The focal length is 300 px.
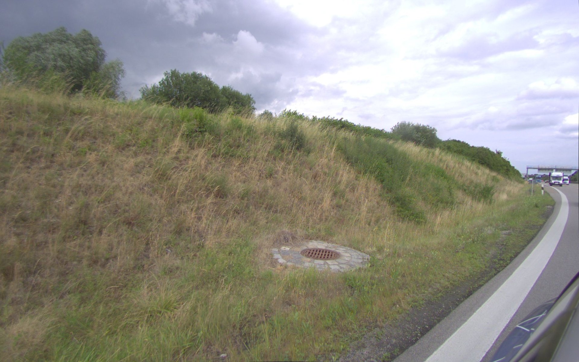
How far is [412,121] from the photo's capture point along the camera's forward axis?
56.1 meters

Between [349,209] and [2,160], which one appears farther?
[349,209]

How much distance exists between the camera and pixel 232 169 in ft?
28.2

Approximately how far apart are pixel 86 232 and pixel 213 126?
18.3ft

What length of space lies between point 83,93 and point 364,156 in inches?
445

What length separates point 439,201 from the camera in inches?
578

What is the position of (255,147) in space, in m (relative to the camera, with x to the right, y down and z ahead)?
(-1.05, -1.00, 10.39)

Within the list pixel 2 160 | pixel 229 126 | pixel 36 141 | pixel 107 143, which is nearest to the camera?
pixel 2 160

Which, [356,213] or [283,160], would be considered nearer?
[356,213]

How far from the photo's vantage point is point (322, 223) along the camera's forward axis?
7755 mm

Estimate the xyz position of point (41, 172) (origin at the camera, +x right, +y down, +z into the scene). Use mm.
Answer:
(-4541, -86, 5568)

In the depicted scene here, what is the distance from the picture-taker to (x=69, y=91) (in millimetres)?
9040

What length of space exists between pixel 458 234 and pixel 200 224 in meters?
6.98

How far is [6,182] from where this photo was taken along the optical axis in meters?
5.10

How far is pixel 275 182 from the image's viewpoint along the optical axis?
9.24 m

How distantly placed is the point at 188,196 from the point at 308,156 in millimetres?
5868

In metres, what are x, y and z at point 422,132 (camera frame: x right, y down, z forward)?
(23.53, -7.37, 51.51)

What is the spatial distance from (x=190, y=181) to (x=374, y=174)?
8.83 meters

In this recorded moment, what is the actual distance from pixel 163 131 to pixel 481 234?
8927mm

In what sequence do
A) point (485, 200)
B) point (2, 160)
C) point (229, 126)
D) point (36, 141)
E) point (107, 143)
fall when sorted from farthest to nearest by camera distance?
point (485, 200) > point (229, 126) > point (107, 143) > point (36, 141) > point (2, 160)

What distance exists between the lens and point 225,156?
29.9 ft

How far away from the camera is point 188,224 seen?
6013 millimetres

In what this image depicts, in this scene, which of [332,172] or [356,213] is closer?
[356,213]
